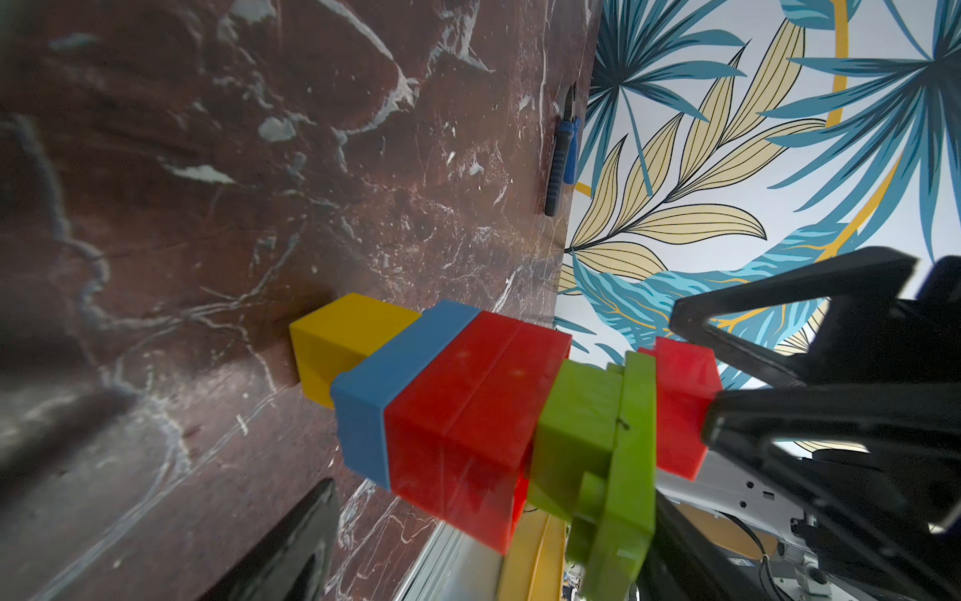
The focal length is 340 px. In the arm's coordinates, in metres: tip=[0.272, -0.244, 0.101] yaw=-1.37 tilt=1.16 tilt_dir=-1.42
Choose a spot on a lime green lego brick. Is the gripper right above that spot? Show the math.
Lime green lego brick: pixel (578, 416)
Spot straight below the gripper: (264, 394)
Offset right in the image ≈ 0.016 m
Offset up in the image ≈ 0.020 m (measured parallel to the ground, though from here the point appears below the landing spot)
Image right, in the arm's axes = (cos(yaw), sin(yaw)) = (cos(-1.37), sin(-1.37)) = (0.199, -0.980)
Image up, in the arm's axes = (-sin(yaw), cos(yaw)) = (0.980, 0.199)
Move = offset right × image right + offset up × image up = 0.016 × (0.199, -0.980) + 0.020 × (0.980, 0.199) = (0.023, -0.012) m
Target = tip + move = (0.272, -0.244) + (0.023, -0.012) = (0.295, -0.256) m
Distance to move = √(0.023² + (-0.012)²) = 0.026 m
Lined up (within 0.02 m)? 0.026 ≥ 0.02, so no
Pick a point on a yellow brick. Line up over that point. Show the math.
Yellow brick: pixel (348, 328)
Spot straight below the gripper: (264, 394)
Offset right in the image ≈ 0.022 m
Offset up in the image ≈ 0.021 m
Image right, in the arm's axes = (cos(yaw), sin(yaw)) = (cos(-1.37), sin(-1.37)) = (0.199, -0.980)
Image up, in the arm's axes = (-sin(yaw), cos(yaw)) = (0.980, 0.199)
Move = offset right × image right + offset up × image up = 0.022 × (0.199, -0.980) + 0.021 × (0.980, 0.199) = (0.025, -0.017) m
Target = tip + move = (0.272, -0.244) + (0.025, -0.017) = (0.297, -0.261) m
Distance to move = √(0.025² + (-0.017)²) = 0.030 m
Lined up to begin with (within 0.02 m)? 0.030 ≥ 0.02, so no
